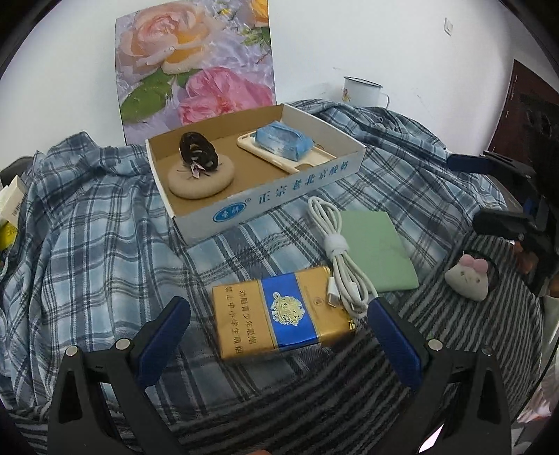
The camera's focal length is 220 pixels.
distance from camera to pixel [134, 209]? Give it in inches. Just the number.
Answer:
7.5
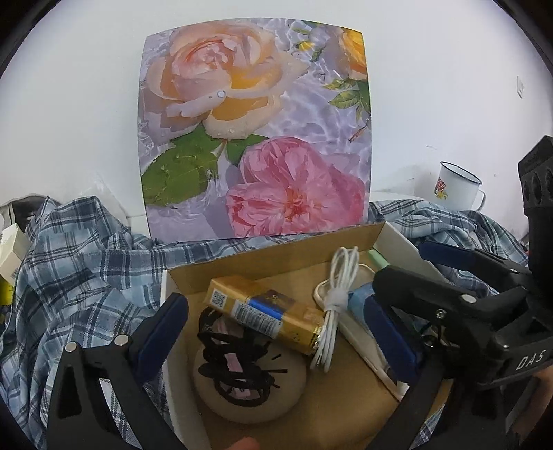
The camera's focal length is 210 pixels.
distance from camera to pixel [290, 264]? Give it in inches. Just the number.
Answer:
8.3
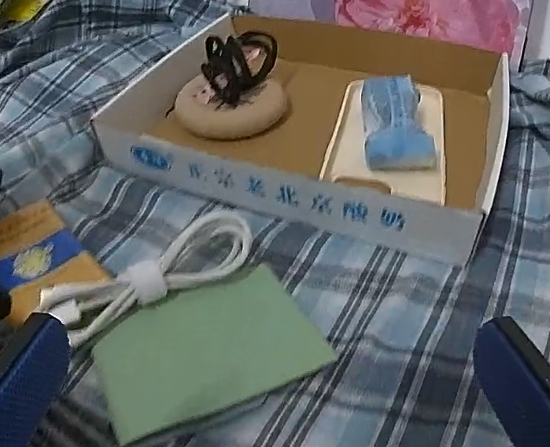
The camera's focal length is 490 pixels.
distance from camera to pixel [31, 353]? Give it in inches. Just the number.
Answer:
3.5
